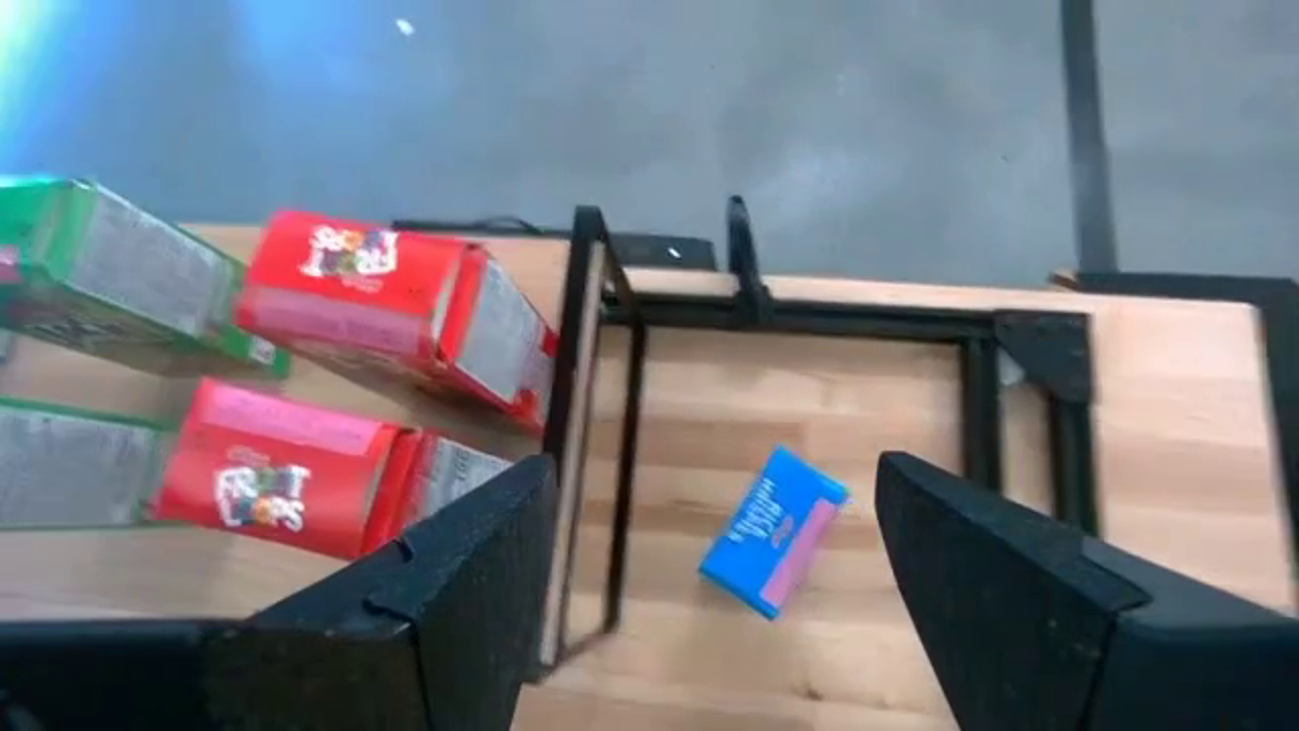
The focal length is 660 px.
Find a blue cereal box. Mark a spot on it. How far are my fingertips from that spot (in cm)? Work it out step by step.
Where the fingertips would meet: at (725, 477), depth ≈ 10.9 cm
Blue cereal box: at (760, 557), depth ≈ 30.4 cm
Forward = object depth - fingertip depth = 30.4 - 10.9 = 19.5 cm
Right of the fingertips ≈ 3.5 cm
Down from the fingertips ≈ 7.0 cm
Straight-line distance = √(forward² + right² + down²) = √(19.5² + 3.5² + 7.0²) = 21.0 cm
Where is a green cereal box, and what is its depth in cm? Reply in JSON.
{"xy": [118, 287], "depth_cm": 23.4}
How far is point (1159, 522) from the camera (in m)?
0.399
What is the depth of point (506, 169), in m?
1.508
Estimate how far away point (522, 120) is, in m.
1.543
